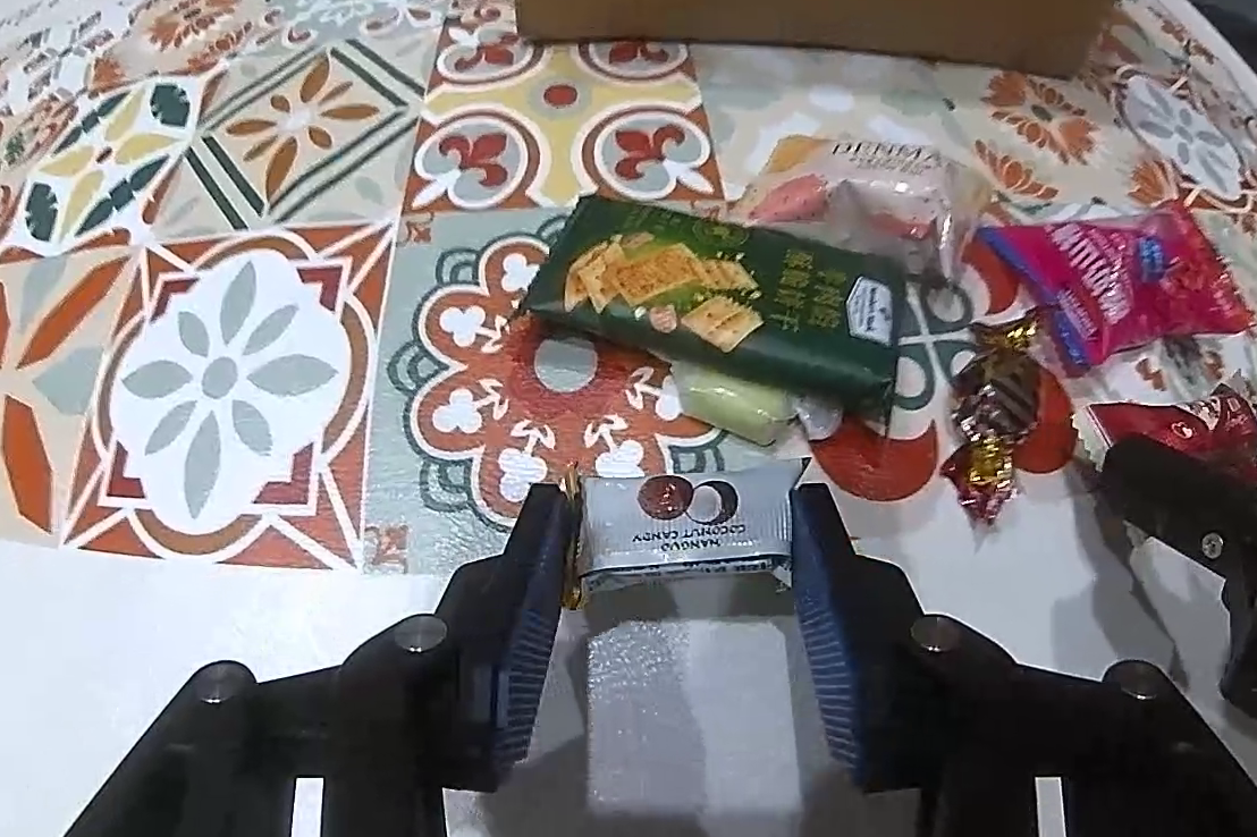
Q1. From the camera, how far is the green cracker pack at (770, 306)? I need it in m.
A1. roughly 0.150 m

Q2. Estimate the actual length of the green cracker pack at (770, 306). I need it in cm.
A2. roughly 8.2 cm

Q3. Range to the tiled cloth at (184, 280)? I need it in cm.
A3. roughly 16.4 cm

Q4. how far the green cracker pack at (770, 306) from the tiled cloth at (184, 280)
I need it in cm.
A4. roughly 16.3 cm

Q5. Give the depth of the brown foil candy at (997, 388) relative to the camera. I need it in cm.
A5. roughly 14.6 cm

